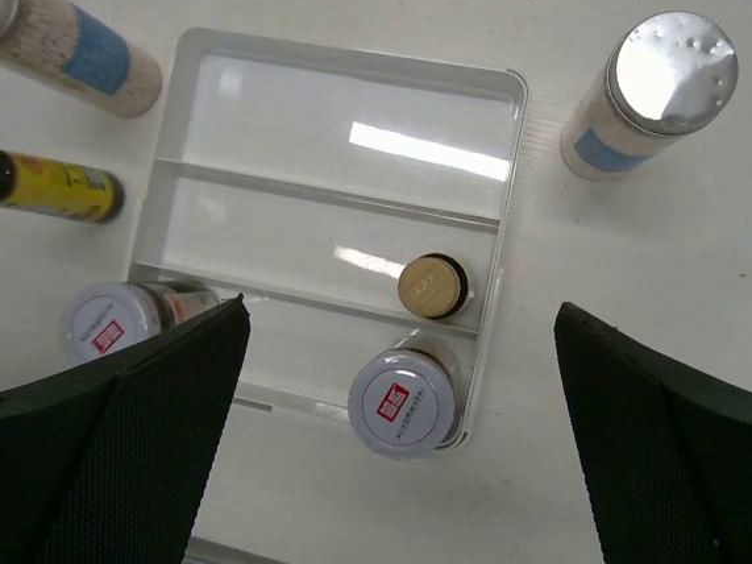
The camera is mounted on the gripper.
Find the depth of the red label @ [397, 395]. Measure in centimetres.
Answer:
29.4 cm
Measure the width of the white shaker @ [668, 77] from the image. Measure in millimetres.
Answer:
51 mm
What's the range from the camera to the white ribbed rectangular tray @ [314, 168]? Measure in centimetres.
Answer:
40.3 cm
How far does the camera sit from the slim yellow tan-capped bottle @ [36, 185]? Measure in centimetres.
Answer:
33.8 cm
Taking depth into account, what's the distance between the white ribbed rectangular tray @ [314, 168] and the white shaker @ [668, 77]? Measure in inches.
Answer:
10.1 in
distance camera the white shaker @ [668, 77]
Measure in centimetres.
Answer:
24.3 cm
